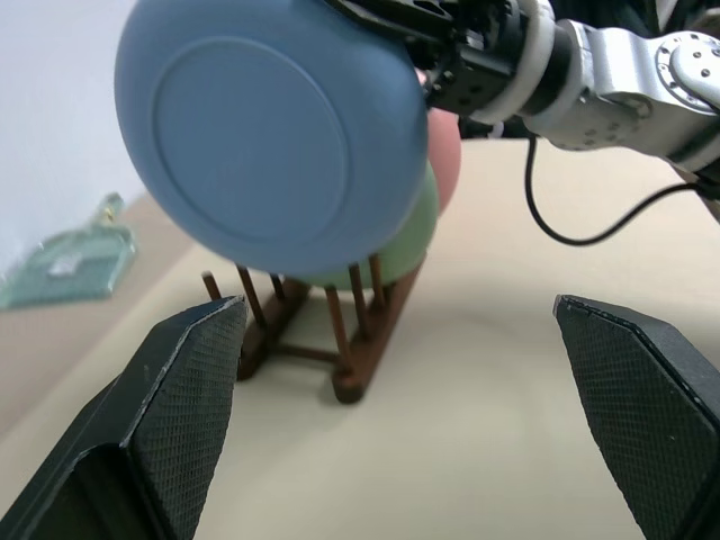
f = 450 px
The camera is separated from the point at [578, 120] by 25.1 centimetres.
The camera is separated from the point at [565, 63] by 23.6 centimetres.
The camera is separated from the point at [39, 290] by 51.7 centimetres.
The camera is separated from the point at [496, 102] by 24.0 centimetres.
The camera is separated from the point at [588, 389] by 8.9 centimetres.
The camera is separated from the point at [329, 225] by 25.3 centimetres.
